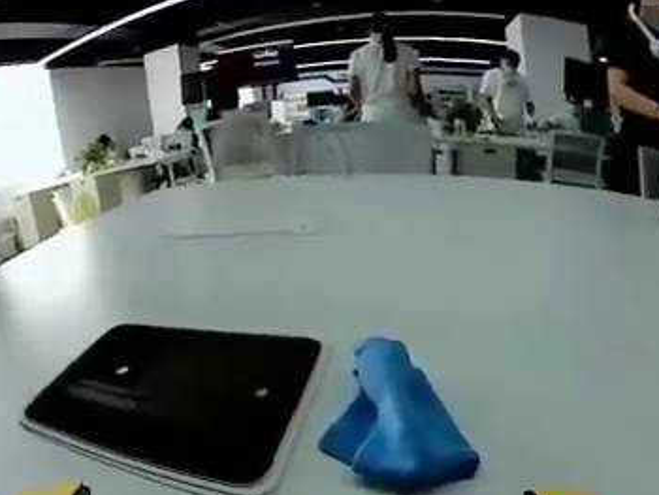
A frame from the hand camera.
est. distance the white worktop at (565, 311) to pixel (72, 192):
4.49 meters
nearer of pixel (49, 219) and pixel (117, 96):
pixel (49, 219)
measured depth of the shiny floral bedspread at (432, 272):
not in view
